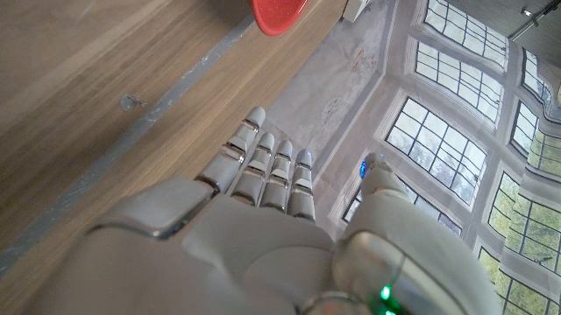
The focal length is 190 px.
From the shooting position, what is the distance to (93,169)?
0.182 metres

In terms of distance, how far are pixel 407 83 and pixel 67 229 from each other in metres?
0.764

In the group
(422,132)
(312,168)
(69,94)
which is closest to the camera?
(69,94)

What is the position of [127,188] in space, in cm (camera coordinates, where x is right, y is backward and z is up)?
(-18.8, -23.4, -2.7)

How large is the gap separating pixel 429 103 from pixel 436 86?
0.252 ft

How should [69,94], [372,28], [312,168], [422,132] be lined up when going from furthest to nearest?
[372,28] > [422,132] > [312,168] > [69,94]

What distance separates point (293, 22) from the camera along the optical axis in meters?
0.243

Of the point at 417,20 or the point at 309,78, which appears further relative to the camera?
the point at 417,20

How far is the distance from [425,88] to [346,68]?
245mm

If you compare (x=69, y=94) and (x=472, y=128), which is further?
(x=472, y=128)

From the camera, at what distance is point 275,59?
0.395 meters

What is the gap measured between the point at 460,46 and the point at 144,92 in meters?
0.945

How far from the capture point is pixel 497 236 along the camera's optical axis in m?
0.505

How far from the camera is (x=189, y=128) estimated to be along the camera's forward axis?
27.4cm

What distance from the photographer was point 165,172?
281mm

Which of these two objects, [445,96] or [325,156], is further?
[445,96]

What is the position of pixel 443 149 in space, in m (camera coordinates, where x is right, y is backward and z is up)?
(0.432, -0.529, 0.038)

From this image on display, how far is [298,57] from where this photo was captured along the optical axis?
50.8cm

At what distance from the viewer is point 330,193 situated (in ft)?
1.498

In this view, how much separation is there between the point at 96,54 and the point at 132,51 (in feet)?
0.081

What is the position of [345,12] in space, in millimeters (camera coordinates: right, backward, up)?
(203, -642, 463)

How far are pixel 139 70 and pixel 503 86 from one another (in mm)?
986

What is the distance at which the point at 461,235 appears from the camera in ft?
1.567
